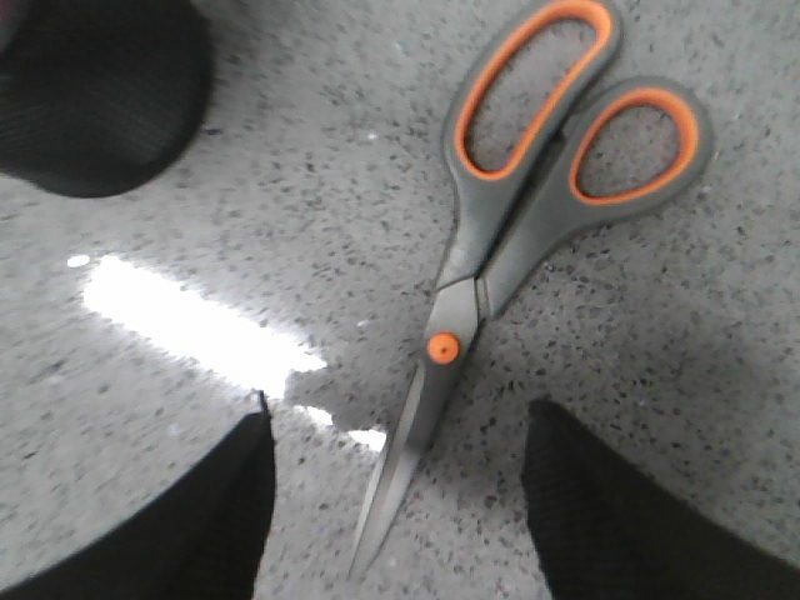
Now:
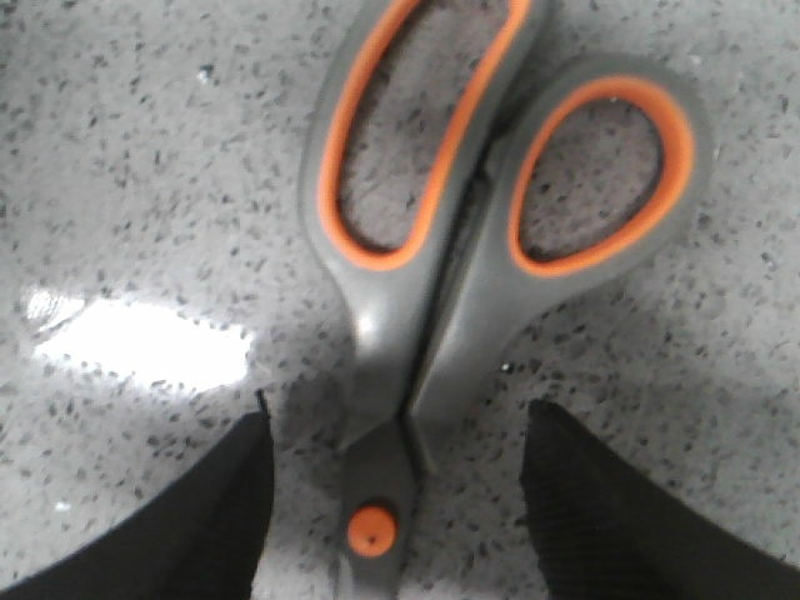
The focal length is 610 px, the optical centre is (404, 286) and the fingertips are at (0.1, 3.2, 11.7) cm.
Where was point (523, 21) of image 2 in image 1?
[602, 47]
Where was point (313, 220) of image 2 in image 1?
[447, 142]
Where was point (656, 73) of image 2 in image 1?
[683, 92]
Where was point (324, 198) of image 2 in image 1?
[458, 131]
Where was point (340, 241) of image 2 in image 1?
[463, 157]
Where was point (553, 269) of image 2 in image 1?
[594, 200]
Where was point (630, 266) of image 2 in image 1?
[644, 208]
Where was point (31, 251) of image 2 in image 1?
[271, 132]
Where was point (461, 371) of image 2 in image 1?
[522, 255]
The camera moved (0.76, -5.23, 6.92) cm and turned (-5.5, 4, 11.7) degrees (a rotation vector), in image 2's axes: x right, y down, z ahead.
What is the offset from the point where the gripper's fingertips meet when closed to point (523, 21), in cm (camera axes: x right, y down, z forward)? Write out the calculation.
Match in image 1: (602, 47)
Lens distortion: small
Corrected for the turn = (602, 47) rotated by (5.5, -4, -11.7) degrees = (505, -51)
Parallax in y = -51 - 21 = -72 px
Pixels from centre = -51 - 286 = -337 px
Depth = (focal length · move down - pixels from centre · move ahead) / parallax = (610 · (-5.23) - (-337) · 6.92) / (-72) = (-3190.3 - (-2332.04)) / (-72) = -858.26 / (-72) = 11.9 cm
Right of the camera = (x - centre x) · depth / focal length = (523 - 404) · 11.9 / 610 = 2.3 cm
Down from the camera = (y - centre y) · depth / focal length = (21 - 286) · 11.9 / 610 = -5.2 cm
Offset = (right, down, depth) - fingertips = (2.3, -5.2, 11.9) - (0.1, 3.2, 11.7) = (2.2, -8.4, 0.2) cm
If I closed now, would that point be between the fingertips? no
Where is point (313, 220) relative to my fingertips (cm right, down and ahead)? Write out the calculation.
Match in image 1: (447, 142)
Lens distortion: small
Corrected for the turn = (447, 142) rotated by (5.5, -4, -11.7) degrees = (368, 78)
Parallax in y = 78 - 220 = -142 px
Pixels from centre = 78 - 286 = -208 px
Depth = (focal length · move down - pixels from centre · move ahead) / parallax = (610 · (-5.23) - (-208) · 6.92) / (-142) = (-3190.3 - (-1439.36)) / (-142) = -1750.94 / (-142) = 12.3 cm
Right of the camera = (x - centre x) · depth / focal length = (313 - 404) · 12.3 / 610 = -1.8 cm
Down from the camera = (y - centre y) · depth / focal length = (220 - 286) · 12.3 / 610 = -1.3 cm
Offset = (right, down, depth) - fingertips = (-1.8, -1.3, 12.3) - (0.1, 3.2, 11.7) = (-1.9, -4.5, 0.6) cm
If I closed now, would that point be between the fingertips? no
